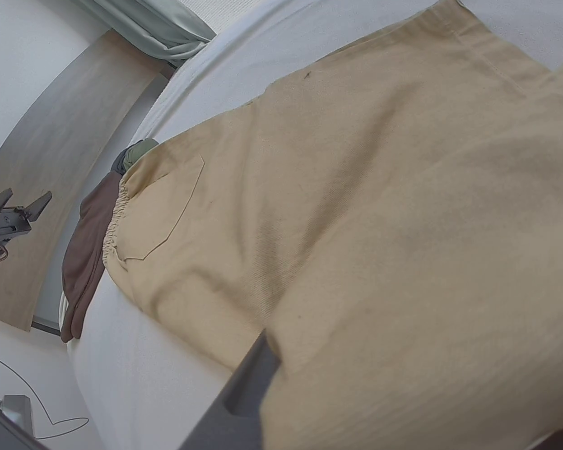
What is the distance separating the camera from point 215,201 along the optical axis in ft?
0.69

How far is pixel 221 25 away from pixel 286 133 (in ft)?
4.34

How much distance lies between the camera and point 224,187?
8.24 inches

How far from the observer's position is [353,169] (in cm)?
13.7

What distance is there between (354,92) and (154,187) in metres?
0.30

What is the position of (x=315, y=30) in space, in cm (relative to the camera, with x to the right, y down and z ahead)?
(4.5, -26.5, 25.4)

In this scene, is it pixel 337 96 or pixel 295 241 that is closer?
pixel 295 241

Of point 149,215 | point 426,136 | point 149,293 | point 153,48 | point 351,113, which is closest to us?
point 426,136

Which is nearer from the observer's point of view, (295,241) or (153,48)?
(295,241)

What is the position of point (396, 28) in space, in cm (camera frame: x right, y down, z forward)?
(10.7, -18.1, 15.8)

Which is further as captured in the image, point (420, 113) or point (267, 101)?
point (267, 101)

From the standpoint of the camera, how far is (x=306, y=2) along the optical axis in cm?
35.2

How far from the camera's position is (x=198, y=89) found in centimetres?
50.4

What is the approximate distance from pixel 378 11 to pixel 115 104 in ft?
3.96

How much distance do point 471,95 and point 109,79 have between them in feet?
4.55

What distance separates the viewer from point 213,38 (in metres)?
1.02

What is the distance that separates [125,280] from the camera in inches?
10.45

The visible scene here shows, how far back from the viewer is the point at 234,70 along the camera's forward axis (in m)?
0.39

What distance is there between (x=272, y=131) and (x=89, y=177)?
3.410ft

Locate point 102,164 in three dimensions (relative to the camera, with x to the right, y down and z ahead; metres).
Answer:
(-0.803, -0.254, 0.870)

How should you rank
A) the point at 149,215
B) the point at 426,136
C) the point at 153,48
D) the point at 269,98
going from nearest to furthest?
the point at 426,136
the point at 269,98
the point at 149,215
the point at 153,48

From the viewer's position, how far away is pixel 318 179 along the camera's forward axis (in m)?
0.14

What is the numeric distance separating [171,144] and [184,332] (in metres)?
0.23
